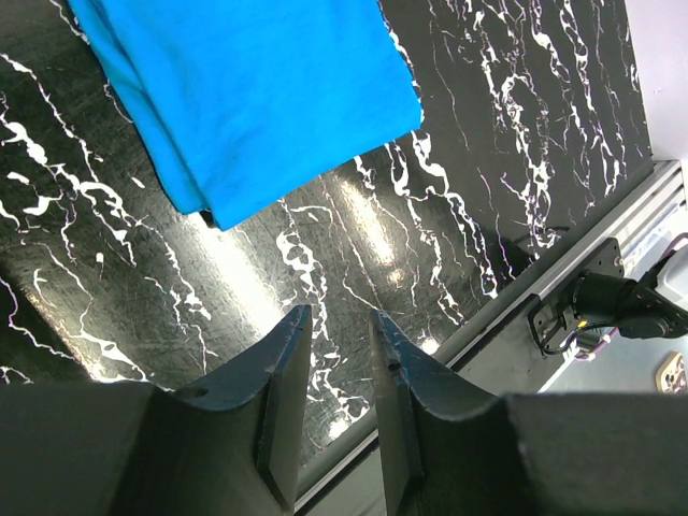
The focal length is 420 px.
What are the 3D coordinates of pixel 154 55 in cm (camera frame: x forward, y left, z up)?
(27.3, 12.6, 13.6)

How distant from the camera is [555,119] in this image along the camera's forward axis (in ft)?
1.680

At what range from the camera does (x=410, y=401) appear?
0.070 metres

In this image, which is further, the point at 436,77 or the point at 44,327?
the point at 436,77

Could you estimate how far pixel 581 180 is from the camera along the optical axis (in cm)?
55.2

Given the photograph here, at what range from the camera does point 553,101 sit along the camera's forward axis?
506 mm

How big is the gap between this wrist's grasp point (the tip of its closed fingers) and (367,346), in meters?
0.274

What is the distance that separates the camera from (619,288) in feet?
1.655

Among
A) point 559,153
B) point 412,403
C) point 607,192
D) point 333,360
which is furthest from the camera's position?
point 607,192

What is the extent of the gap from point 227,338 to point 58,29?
0.242 m

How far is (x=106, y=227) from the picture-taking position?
0.962 feet

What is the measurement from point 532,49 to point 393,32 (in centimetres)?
19.7

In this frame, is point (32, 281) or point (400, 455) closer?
point (400, 455)

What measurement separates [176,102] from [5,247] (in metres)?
0.145

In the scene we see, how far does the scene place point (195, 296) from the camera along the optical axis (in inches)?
12.92

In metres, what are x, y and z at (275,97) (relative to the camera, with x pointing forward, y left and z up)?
(0.307, 0.051, 0.121)

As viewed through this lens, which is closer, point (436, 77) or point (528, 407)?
point (528, 407)

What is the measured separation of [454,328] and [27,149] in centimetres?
41.1

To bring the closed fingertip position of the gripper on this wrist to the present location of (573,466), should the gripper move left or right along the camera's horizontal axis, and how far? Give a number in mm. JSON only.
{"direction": "right", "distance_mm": 19}

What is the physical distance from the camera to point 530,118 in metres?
0.491

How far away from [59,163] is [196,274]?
117mm

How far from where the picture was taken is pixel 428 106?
0.416 meters

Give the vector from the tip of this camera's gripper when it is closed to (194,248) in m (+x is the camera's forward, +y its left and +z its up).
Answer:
(0.175, 0.115, 0.029)

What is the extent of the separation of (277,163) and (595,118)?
0.464 meters

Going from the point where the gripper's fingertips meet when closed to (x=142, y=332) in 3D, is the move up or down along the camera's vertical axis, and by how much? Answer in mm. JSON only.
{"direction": "down", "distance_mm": 34}

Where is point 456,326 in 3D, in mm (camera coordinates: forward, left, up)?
(470, -124, -72)

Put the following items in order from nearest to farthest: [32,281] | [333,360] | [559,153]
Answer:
1. [32,281]
2. [333,360]
3. [559,153]
